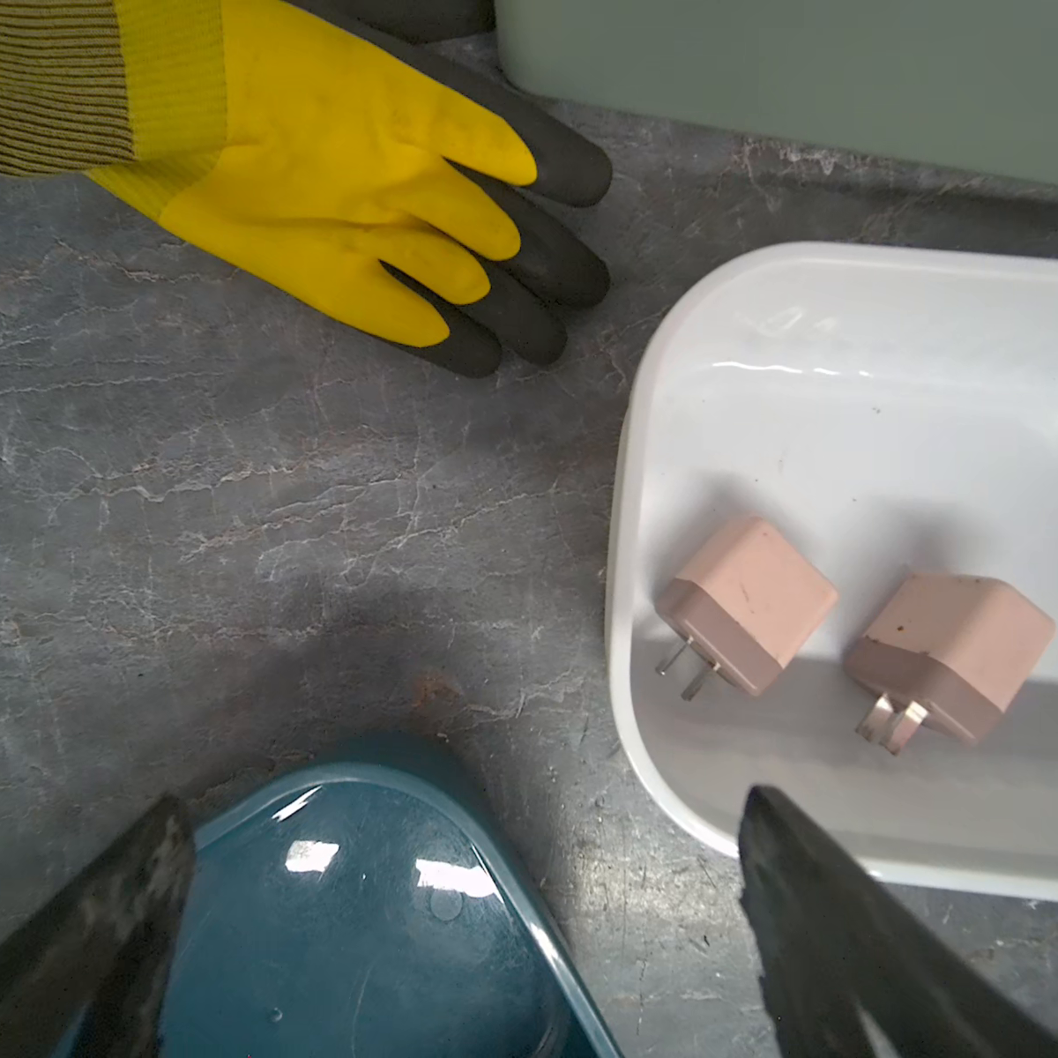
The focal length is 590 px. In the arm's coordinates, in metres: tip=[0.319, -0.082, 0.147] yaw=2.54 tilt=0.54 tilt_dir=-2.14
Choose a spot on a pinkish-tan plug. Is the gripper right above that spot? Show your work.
Pinkish-tan plug: at (951, 648)
Where the gripper would land: (460, 679)
Offset right in the image ≈ 0.153 m
Offset up in the image ≈ 0.017 m
Image right, in the arm's axes = (cos(yaw), sin(yaw)) = (cos(2.54), sin(2.54)) = (-0.824, 0.566)
Image up, in the arm's axes = (-sin(yaw), cos(yaw)) = (-0.566, -0.824)
Move = offset right × image right + offset up × image up = 0.153 × (-0.824, 0.566) + 0.017 × (-0.566, -0.824) = (-0.136, 0.073) m
Goal = tip + move = (0.319, -0.082) + (-0.136, 0.073) = (0.183, -0.009) m
Length of the move = √((-0.136)² + 0.073²) = 0.154 m
Lined up (within 0.02 m)? 0.154 ≥ 0.02, so no
